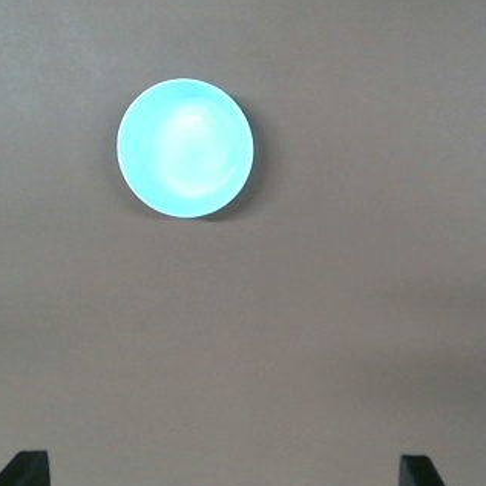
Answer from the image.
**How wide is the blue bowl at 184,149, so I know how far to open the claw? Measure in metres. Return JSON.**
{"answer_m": 0.12}

